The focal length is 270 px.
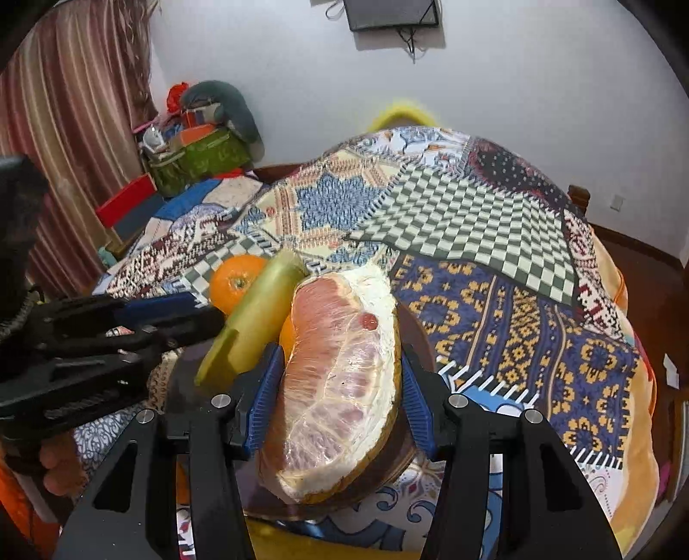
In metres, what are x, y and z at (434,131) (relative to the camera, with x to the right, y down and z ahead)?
(0.193, -0.306, 0.438)

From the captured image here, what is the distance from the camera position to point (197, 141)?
3.861 feet

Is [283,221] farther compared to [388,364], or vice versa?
[283,221]

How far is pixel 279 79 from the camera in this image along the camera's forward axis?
3.647 ft

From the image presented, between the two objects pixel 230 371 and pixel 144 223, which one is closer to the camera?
pixel 230 371

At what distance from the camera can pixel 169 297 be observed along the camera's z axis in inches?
5.92

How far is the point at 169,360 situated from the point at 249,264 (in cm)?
11.7

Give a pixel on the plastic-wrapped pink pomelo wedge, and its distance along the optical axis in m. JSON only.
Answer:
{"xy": [340, 379], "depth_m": 0.096}

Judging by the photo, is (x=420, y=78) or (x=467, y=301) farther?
(x=420, y=78)

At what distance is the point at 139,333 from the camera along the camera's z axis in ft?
0.31

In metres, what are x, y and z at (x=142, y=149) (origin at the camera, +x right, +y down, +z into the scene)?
(-1.334, -0.936, 1.279)

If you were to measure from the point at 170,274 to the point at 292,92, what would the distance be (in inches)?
53.35

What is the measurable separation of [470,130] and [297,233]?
3.787 feet

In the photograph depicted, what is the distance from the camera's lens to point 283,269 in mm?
170

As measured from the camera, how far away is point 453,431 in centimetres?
6.4

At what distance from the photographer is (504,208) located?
0.30m

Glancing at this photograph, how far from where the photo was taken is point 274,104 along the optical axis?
48.99 inches

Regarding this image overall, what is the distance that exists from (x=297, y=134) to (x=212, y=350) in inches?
59.62
